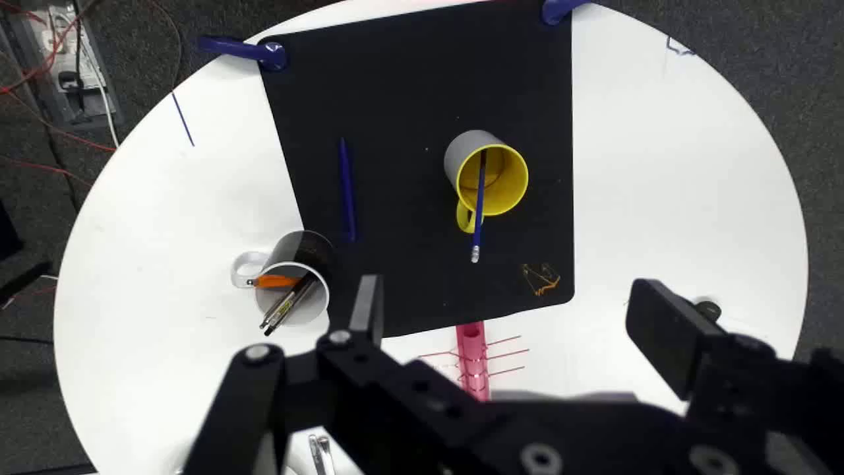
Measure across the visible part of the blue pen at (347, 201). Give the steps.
Physical size ≈ 13.9 cm
Endpoints: (342, 138), (351, 242)
Size in pixels = √((351 - 342)² + (242 - 138)²) = 104 px
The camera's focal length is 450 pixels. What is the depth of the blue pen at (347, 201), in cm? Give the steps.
Distance = focal length · physical size / size in pixels = 450 · 13.9 / 104 = 60.1 cm
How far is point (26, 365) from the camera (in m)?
1.550
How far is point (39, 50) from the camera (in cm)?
120.7
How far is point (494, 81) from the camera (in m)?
0.553
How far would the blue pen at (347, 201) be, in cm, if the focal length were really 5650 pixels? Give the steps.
Distance = focal length · physical size / size in pixels = 5650 · 13.9 / 104 = 755.1 cm
